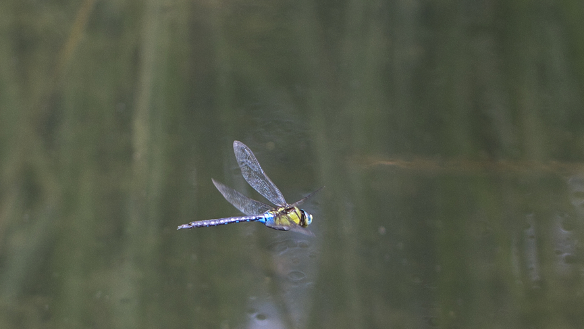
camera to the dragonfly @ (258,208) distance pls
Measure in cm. ~34.9cm
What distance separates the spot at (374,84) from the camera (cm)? ~41.2cm
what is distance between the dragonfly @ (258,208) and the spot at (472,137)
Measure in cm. ~14.1cm
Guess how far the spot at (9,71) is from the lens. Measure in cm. ~42.2cm
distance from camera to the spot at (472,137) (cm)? ~40.3cm
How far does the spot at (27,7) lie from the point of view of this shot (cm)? ~42.7cm
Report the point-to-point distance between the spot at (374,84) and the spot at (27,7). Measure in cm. ~21.8cm
